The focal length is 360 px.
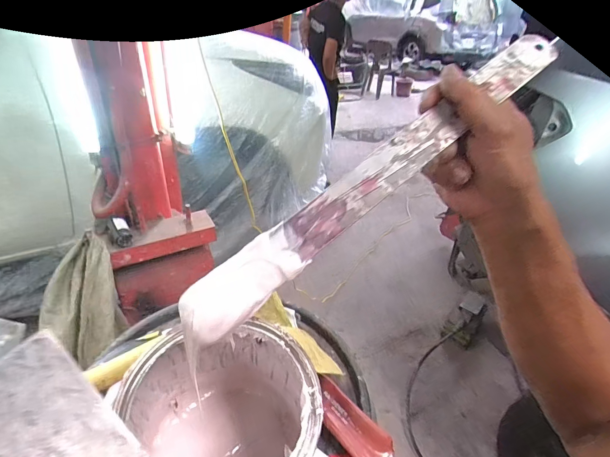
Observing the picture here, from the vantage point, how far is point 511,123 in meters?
0.239

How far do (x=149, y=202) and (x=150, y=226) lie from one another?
5.2 cm

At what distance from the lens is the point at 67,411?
8.85 inches

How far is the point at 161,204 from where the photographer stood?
0.773 meters

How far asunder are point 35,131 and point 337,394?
1.306 meters

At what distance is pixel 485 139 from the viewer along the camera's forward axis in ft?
0.822

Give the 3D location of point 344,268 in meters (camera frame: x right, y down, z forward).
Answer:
(0.235, 0.233, 2.092)

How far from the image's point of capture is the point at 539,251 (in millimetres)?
277

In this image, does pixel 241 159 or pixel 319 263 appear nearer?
pixel 241 159

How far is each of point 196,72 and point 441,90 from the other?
140.7 centimetres

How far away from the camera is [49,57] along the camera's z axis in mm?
1084

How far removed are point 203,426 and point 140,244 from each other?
428 mm

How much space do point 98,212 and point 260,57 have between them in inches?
42.01

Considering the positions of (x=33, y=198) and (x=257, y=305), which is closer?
(x=257, y=305)

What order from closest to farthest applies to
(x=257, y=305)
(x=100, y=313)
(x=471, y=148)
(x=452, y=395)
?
1. (x=257, y=305)
2. (x=471, y=148)
3. (x=100, y=313)
4. (x=452, y=395)

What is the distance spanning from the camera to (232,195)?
59.40 inches

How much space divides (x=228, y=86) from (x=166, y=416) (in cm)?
133.1

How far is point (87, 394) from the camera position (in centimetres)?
23.6

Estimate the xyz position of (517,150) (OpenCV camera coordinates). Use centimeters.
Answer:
(14.7, -5.4, 24.6)

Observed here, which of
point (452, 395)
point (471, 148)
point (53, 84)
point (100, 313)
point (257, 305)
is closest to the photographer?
point (257, 305)

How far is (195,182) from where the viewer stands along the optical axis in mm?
1458

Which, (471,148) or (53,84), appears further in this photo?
(53,84)

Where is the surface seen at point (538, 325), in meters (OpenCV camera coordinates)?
(0.193, 0.080, 0.294)
